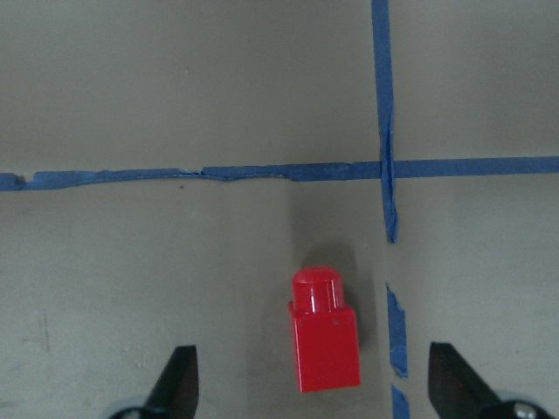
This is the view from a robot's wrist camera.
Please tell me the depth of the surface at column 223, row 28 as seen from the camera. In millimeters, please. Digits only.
221
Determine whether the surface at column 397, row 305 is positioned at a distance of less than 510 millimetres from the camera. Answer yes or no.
Yes
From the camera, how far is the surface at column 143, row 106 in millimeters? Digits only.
219
